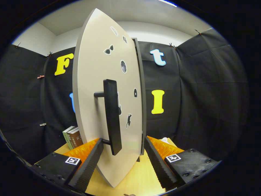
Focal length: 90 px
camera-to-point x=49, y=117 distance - 748 millimetres
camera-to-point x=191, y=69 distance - 830 millimetres
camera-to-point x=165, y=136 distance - 1039 millimetres
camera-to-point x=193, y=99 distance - 850 millimetres
